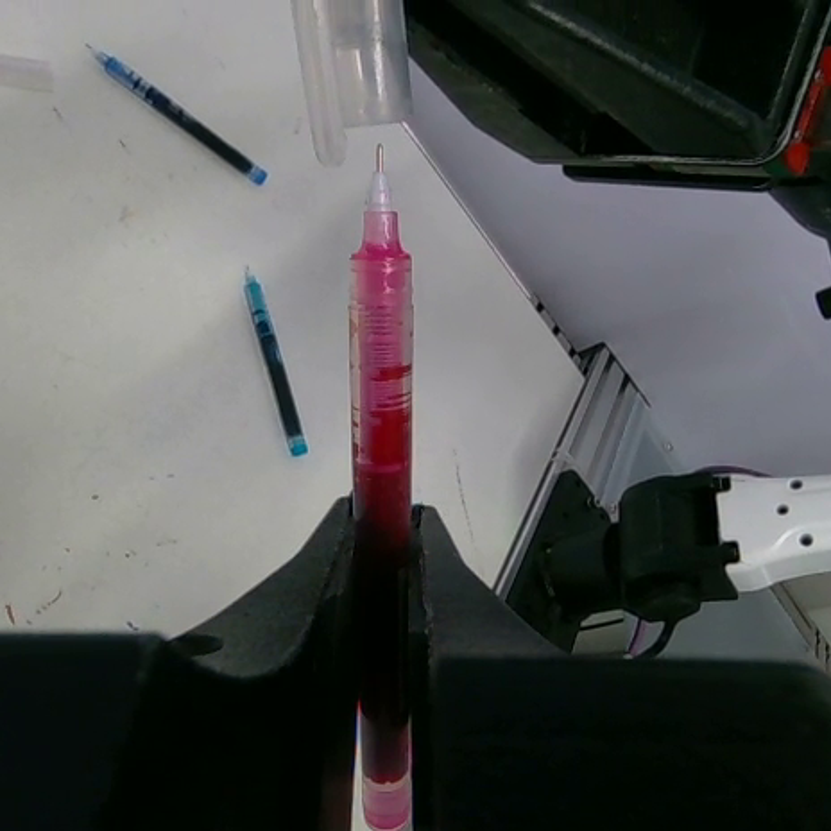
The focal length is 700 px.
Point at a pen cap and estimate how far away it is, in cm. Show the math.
Location: (348, 40)
Edge pixels: (304, 83), (408, 74)
Span in pixels = sqrt((408 - 304)^2 + (83 - 74)^2) = 104 px
Actual span: about 1.4 cm
Distance = focal length * actual span / span in pixels = 700 * 1.4 / 104 = 9.4 cm
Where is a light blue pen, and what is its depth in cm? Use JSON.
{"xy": [253, 291], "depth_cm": 43.2}
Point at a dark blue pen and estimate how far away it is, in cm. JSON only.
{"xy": [113, 67], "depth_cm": 41.0}
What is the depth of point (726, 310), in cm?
66.0
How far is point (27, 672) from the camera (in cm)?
3.4
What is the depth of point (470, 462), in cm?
53.1
